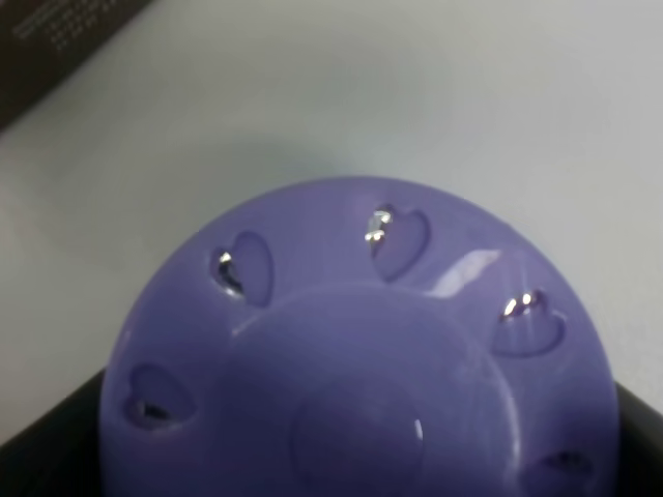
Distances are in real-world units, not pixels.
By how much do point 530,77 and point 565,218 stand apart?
0.112ft

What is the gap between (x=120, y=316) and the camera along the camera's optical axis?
0.475ft

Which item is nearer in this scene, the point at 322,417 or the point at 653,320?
the point at 322,417

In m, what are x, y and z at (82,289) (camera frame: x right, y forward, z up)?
(-0.057, 0.146, -0.008)

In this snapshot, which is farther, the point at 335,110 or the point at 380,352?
the point at 335,110

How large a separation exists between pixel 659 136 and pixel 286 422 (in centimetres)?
11.5

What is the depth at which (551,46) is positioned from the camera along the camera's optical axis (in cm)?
14.8

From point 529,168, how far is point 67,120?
0.359ft

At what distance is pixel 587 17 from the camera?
0.15 meters

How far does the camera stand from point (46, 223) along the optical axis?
0.15 metres

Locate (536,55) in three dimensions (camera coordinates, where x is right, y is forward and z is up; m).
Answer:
(0.048, 0.148, 0.046)

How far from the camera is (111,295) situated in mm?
145

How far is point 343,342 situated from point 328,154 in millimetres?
75

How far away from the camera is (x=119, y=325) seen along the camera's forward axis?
145 mm

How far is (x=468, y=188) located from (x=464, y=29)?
0.04 meters

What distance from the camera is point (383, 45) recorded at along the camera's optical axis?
0.490ft

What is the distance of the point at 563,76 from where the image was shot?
0.15m

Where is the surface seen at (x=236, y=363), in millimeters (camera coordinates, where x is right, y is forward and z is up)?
(-12, 81, -14)

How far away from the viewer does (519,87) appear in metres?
0.15

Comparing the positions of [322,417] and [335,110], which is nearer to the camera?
[322,417]

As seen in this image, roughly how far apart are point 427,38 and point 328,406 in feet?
0.33
